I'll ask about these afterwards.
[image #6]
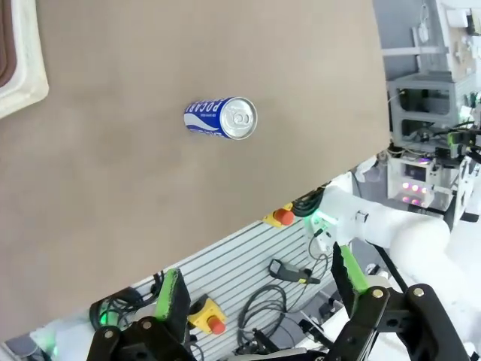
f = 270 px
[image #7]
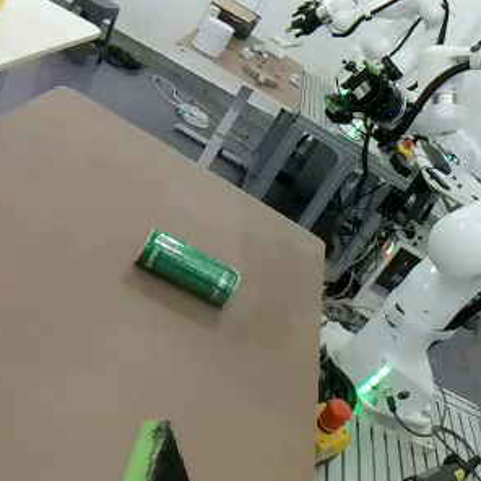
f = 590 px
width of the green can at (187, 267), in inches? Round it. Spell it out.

Two inches.

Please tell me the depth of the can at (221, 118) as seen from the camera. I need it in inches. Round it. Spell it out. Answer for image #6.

Twelve inches.

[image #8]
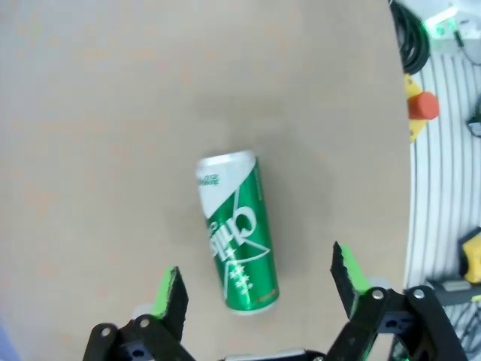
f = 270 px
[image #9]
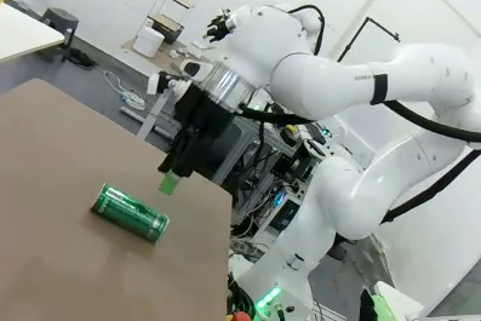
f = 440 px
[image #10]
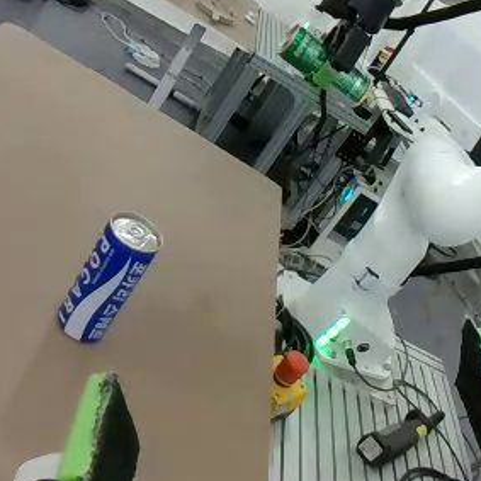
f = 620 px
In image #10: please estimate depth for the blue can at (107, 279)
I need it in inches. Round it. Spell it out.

Twenty-one inches.

